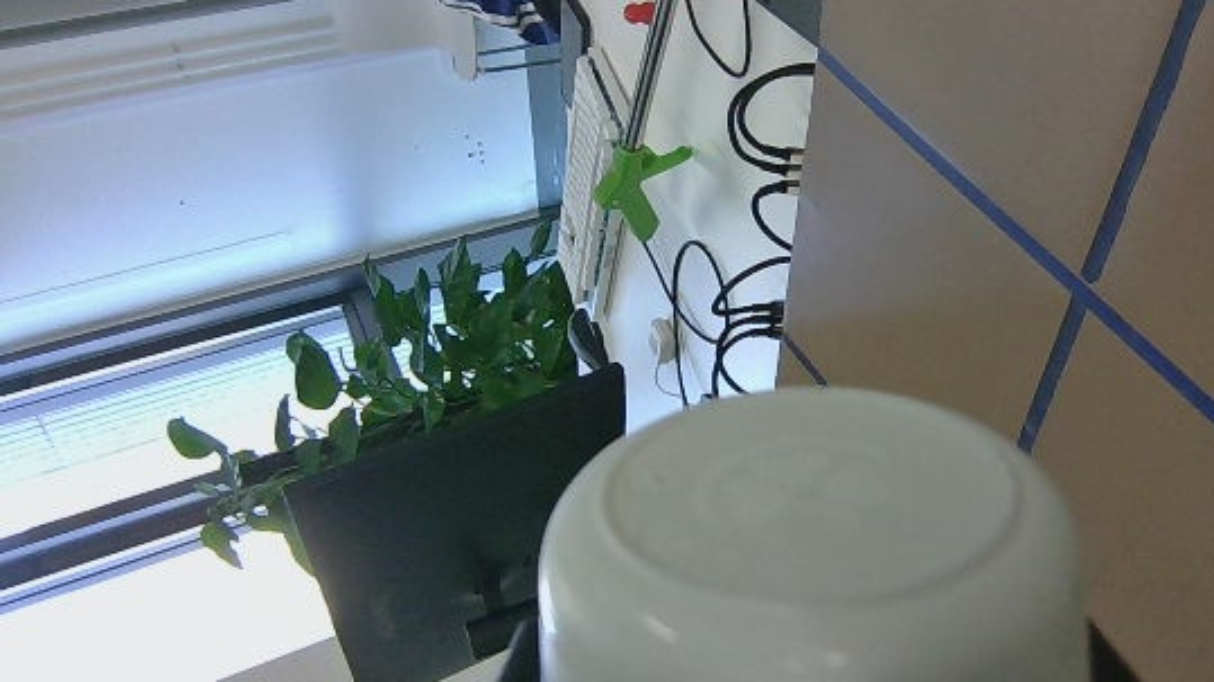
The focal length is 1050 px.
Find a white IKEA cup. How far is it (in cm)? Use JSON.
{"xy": [814, 617], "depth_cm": 9.6}
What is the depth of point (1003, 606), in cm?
10.0
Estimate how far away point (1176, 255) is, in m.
0.43
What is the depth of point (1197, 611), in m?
0.48
